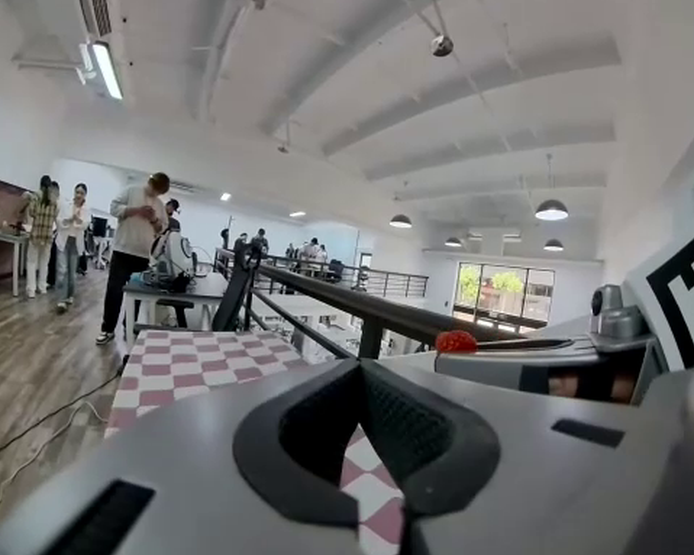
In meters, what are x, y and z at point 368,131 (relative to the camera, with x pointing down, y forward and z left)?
(-2.737, 3.552, -0.391)

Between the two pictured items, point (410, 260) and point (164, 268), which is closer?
point (164, 268)

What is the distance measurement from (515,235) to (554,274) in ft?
5.443

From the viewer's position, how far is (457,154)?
3.613m

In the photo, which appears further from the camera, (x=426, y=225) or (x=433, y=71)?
(x=426, y=225)

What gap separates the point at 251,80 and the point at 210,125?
4.848ft

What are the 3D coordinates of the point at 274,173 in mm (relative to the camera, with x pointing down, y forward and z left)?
(-2207, 4249, 1572)

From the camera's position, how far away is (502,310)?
5.612 metres

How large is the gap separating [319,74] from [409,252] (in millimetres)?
5215

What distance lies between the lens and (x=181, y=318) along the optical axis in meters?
1.250

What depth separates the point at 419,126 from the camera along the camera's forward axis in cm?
320.9

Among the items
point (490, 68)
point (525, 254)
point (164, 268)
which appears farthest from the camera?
point (525, 254)

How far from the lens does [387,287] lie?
236.35 inches

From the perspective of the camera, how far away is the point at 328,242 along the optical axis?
6.125 m

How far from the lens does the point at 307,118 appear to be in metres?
3.449

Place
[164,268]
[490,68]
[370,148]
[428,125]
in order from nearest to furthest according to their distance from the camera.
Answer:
[164,268] < [490,68] < [428,125] < [370,148]

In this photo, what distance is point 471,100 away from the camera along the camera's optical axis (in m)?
2.284

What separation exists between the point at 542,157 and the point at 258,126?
18.244 ft

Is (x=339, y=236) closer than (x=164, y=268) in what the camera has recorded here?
No

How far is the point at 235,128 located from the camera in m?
3.550

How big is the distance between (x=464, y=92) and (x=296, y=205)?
385.9 centimetres

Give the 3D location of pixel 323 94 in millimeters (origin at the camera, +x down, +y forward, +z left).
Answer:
(-2898, 2799, 402)

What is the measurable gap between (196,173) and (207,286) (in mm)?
3141
